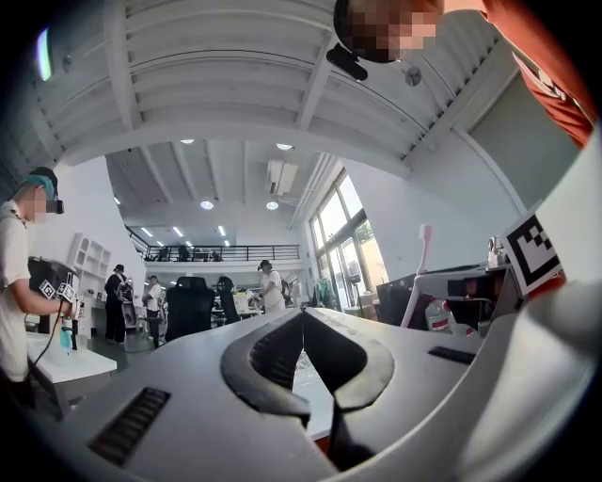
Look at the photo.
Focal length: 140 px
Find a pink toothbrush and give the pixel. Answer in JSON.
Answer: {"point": [424, 249]}
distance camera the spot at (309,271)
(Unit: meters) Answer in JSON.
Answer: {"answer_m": 6.44}
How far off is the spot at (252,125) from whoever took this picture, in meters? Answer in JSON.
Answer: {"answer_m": 1.17}
